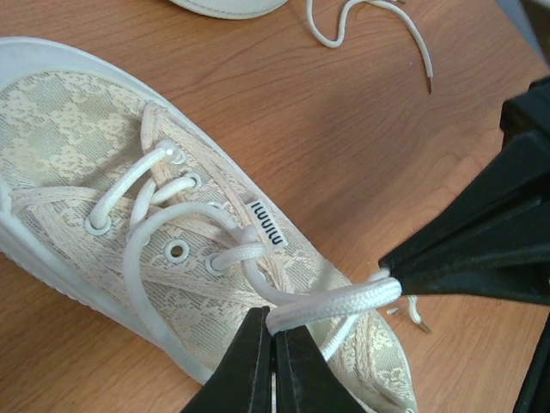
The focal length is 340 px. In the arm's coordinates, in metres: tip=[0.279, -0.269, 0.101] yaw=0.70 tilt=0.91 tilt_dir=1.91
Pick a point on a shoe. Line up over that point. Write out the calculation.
Shoe: pixel (126, 211)
Where the gripper would land: (201, 337)
Offset right in the picture ~ -0.045 m
Offset up in the picture ~ 0.043 m
Picture right, in the arm's axes = (cos(yaw), sin(yaw)) = (cos(0.70), sin(0.70)) = (0.765, 0.644)
Picture up, in the arm's axes = (-sin(yaw), cos(yaw)) = (-0.644, 0.765)
Move = offset right * picture right + offset up * picture up = -0.045 * (0.765, 0.644) + 0.043 * (-0.644, 0.765) = (-0.062, 0.004) m
New position = tip + move = (0.279, -0.269) + (-0.062, 0.004) = (0.217, -0.265) m
Length of the move = sqrt((-0.062)**2 + 0.004**2) = 0.062 m
Lined up to begin with (within 0.02 m)? 0.062 >= 0.02, so no
